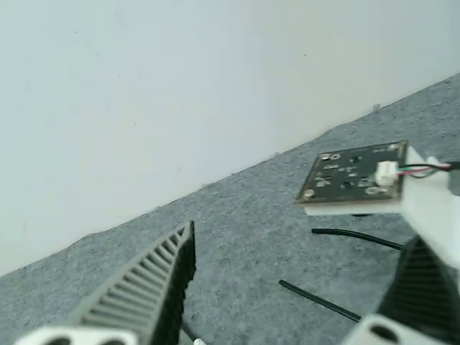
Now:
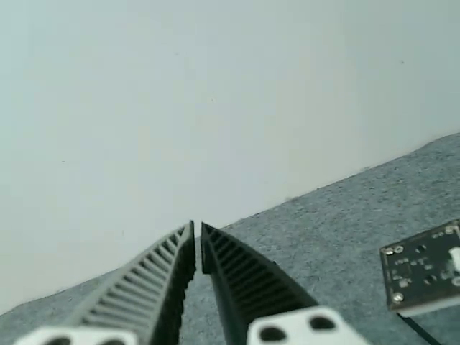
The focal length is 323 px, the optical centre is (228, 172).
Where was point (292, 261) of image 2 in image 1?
[206, 246]
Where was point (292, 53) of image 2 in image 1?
[203, 39]
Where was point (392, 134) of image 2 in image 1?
[298, 122]
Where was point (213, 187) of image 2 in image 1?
[126, 175]
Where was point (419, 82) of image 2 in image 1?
[320, 74]
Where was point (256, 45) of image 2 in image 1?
[166, 28]
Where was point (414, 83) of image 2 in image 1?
[316, 74]
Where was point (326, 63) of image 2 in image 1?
[237, 51]
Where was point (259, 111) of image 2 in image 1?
[172, 96]
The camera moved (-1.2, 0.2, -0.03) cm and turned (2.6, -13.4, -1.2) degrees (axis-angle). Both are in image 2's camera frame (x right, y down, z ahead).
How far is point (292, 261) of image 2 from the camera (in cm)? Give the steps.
Match in image 1: (206, 246)
Lens distortion: small
With the camera's turn undone = (206, 246) rotated by (-2.6, 13.4, 1.2) degrees = (281, 263)
Disparity in x = 281 - 292 = -11 px
Pixels from centre = 281 - 228 = 53 px
Depth = (focal length * move right - pixels from centre * move ahead) / disparity = (323 * (-1.2) - 53 * (-0.03)) / (-11) = (-387.6 - (-1.59)) / (-11) = -386.01 / (-11) = 35.1 cm
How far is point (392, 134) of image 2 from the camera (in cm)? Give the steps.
Match in image 1: (298, 122)
Lens distortion: small
With the camera's turn undone = (298, 122) rotated by (-2.6, 13.4, 1.2) degrees = (383, 136)
Disparity in x = 383 - 392 = -9 px, too small to triangulate
Depth: about 46.4 cm
